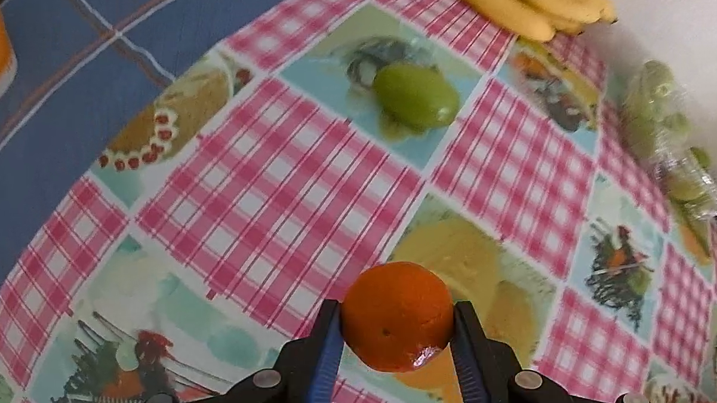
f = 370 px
Input: If the robot collected items in top-down order as shown in the photo, which of the orange at (x=397, y=308) or the green fruit at (x=414, y=95) would be collected later?
Output: The orange
Input: Consider two claims. First: the green fruit at (x=414, y=95) is farther from the lens than the orange at (x=397, y=308). Second: the orange at (x=397, y=308) is farther from the lens than the green fruit at (x=414, y=95). Which one is correct, the first claim or the second claim?
Output: The first claim
